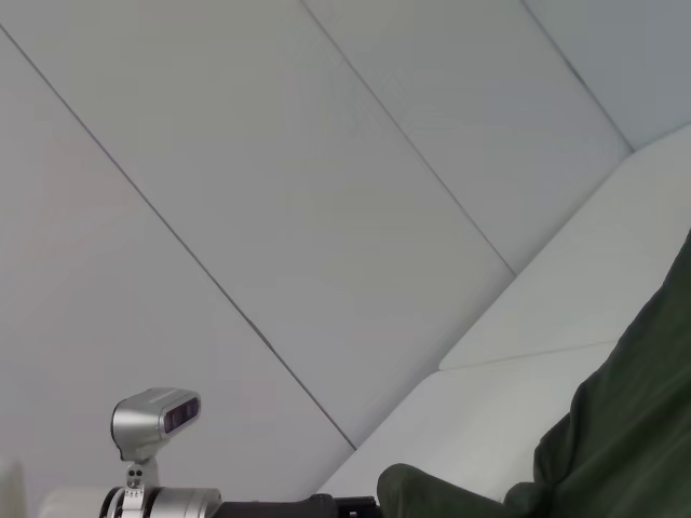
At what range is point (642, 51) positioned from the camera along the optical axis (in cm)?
107.4

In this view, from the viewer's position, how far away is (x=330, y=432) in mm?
932

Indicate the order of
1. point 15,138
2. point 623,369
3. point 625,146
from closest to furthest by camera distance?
point 623,369 < point 15,138 < point 625,146

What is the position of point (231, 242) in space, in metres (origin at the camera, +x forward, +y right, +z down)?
(0.928, -0.170, -0.029)

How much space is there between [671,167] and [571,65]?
12.08 inches

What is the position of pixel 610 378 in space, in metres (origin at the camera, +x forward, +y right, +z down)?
(0.568, 0.223, 0.100)

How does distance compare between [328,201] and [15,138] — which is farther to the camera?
[328,201]

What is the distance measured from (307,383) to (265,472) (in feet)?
0.43

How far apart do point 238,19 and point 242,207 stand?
0.28 metres

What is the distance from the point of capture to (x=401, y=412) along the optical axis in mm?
921

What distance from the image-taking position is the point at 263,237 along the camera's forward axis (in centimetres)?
94.7

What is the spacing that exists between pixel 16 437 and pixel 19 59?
47.8 cm

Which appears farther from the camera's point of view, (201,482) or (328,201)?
(328,201)

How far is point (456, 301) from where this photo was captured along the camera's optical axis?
3.419 feet

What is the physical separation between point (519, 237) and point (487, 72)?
29.0 cm

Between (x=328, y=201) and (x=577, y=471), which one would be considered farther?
(x=328, y=201)

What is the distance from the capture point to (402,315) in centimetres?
100.6

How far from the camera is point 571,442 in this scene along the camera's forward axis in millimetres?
512

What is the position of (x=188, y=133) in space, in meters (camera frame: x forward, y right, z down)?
(0.927, -0.230, -0.182)

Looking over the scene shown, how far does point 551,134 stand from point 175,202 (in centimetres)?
66.2

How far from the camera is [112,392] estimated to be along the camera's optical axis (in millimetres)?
838

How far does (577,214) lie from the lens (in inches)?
44.51

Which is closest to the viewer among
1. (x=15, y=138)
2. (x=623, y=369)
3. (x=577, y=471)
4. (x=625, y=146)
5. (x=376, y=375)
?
(x=577, y=471)
